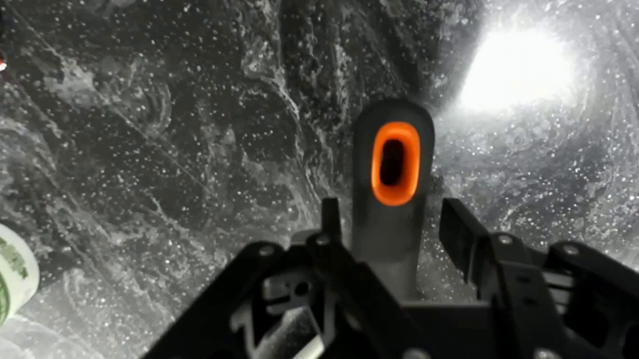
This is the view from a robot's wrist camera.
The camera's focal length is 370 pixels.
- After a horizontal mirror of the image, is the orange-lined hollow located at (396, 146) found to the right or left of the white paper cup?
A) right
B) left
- B
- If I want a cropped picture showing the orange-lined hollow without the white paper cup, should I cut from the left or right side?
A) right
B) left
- B
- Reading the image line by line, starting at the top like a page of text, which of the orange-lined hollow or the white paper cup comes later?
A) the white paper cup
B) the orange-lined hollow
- A
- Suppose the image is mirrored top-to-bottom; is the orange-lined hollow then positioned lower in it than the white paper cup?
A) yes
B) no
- A
